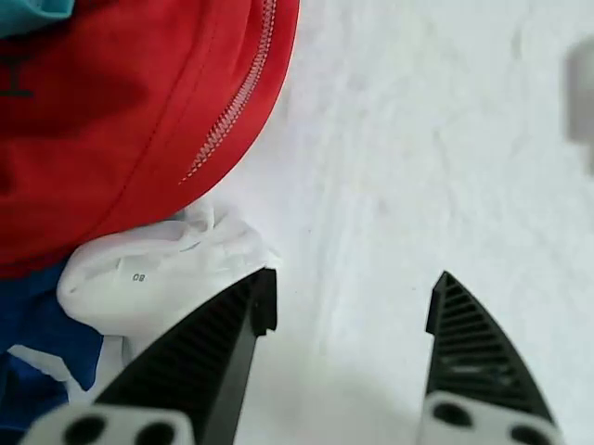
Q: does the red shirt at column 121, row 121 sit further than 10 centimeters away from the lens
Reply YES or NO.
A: YES
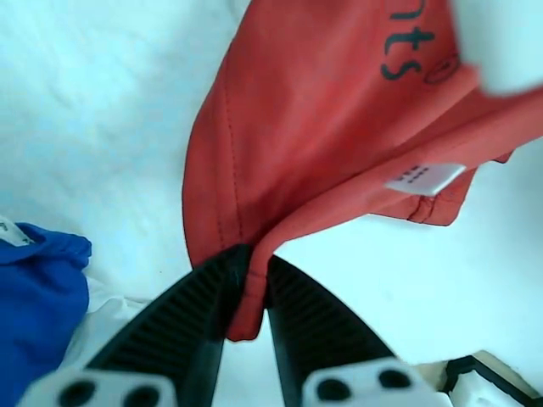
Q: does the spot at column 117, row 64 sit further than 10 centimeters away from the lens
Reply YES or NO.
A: YES
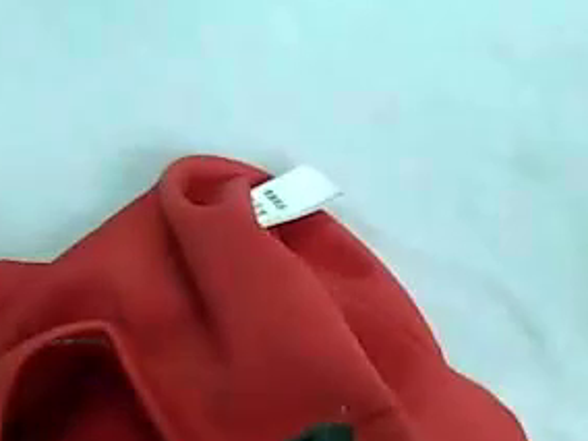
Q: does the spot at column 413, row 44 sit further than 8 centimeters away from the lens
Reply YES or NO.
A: YES
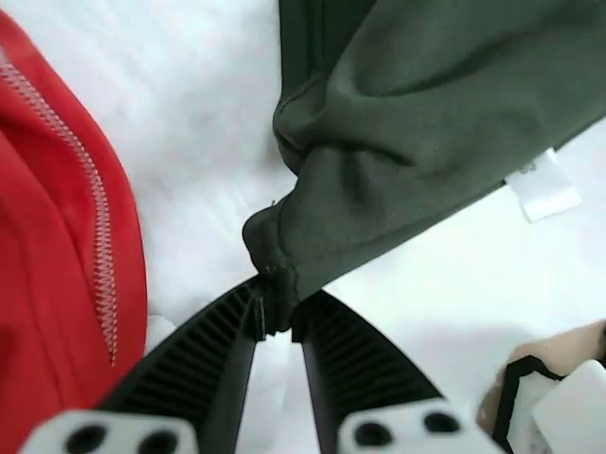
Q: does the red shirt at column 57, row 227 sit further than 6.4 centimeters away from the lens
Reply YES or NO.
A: YES
